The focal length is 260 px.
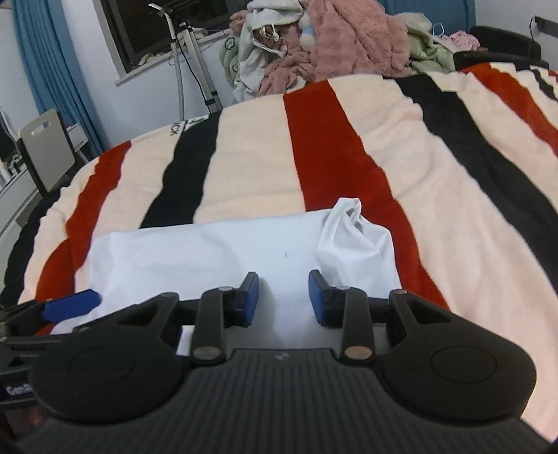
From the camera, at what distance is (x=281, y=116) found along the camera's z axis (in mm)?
396

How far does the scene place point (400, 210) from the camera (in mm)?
218

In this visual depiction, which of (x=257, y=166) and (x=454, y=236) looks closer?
(x=454, y=236)

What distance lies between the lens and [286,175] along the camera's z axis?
295 mm

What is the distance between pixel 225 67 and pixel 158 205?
1.133 metres

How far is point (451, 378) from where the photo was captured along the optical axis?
0.132 ft

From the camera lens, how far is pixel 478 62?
651 millimetres

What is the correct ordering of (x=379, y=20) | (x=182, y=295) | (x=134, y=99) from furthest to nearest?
(x=134, y=99)
(x=379, y=20)
(x=182, y=295)

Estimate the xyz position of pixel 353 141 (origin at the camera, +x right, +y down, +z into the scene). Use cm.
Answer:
(8.9, -9.2, 30.8)

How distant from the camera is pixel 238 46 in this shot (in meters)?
0.976

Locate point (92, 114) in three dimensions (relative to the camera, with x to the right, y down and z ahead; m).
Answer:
(-1.341, -0.706, 1.353)

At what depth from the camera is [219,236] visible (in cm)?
20.4

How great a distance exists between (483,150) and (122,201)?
517 millimetres

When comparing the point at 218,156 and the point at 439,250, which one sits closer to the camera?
the point at 439,250

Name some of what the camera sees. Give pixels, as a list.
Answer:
- chair [49,150]

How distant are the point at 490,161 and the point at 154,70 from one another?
5.652ft

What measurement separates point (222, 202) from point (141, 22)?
5.751ft

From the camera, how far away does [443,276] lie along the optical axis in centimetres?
16.4
